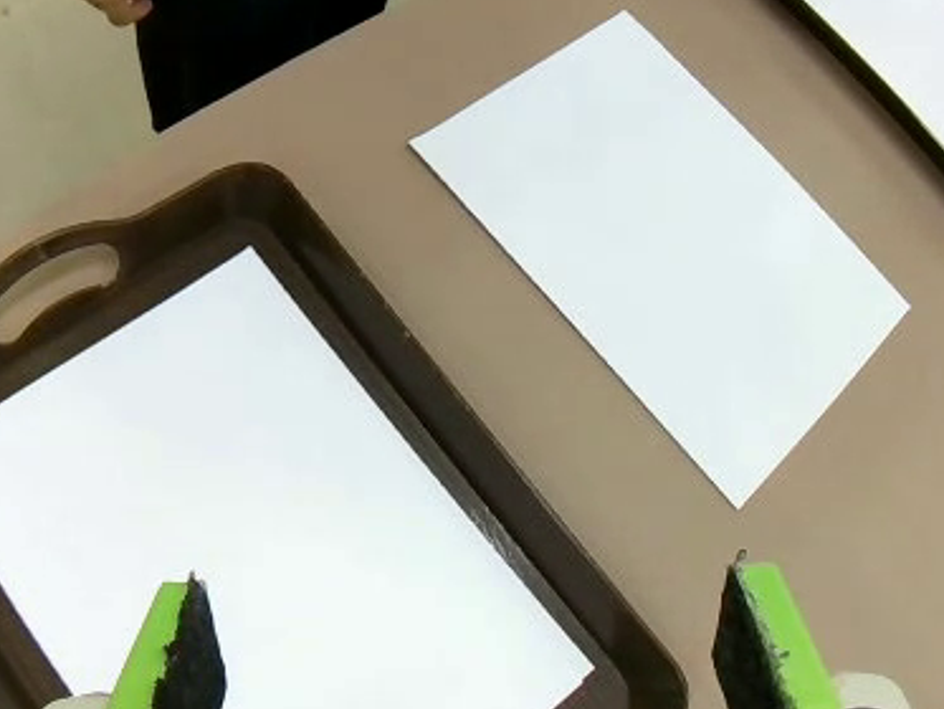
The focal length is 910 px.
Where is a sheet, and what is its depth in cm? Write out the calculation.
Position in the image: (679, 246)
Endpoints: (524, 77), (825, 409)
Size in pixels = √((825 - 524)² + (409 - 77)²) = 448 px
Physical size ≈ 29.2 cm
Distance from the camera = focal length × physical size / size in pixels = 910 × 29.2 / 448 = 59.3 cm
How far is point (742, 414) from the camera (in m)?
0.530
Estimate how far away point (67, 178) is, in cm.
145.6
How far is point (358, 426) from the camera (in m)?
0.478
